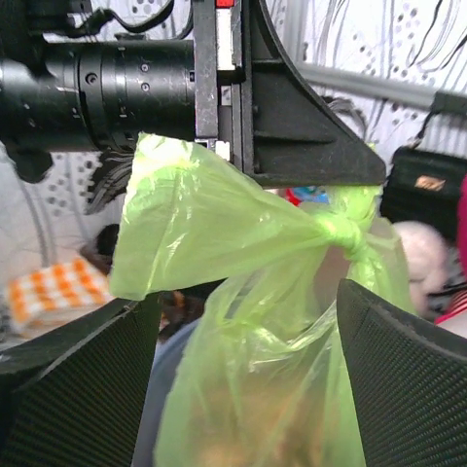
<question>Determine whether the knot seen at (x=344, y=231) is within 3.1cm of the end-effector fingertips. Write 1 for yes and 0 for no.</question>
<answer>0</answer>
